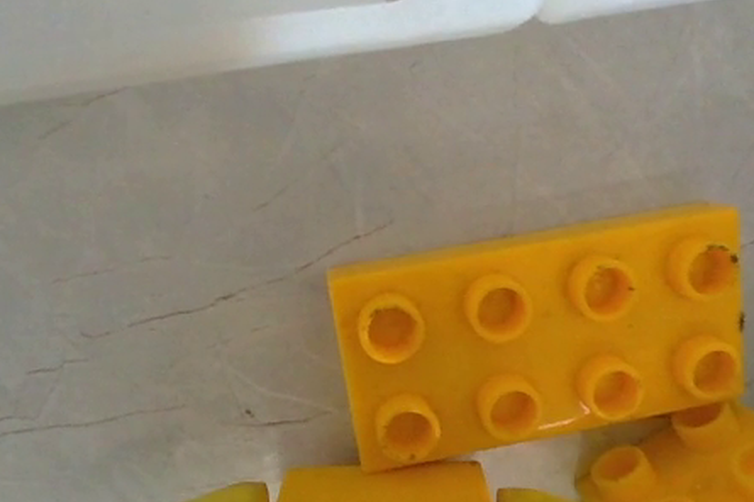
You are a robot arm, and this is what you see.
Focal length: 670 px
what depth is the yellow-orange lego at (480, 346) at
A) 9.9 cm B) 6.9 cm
A
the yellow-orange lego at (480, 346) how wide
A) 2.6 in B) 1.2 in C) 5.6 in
B
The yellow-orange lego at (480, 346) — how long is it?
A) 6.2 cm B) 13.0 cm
A
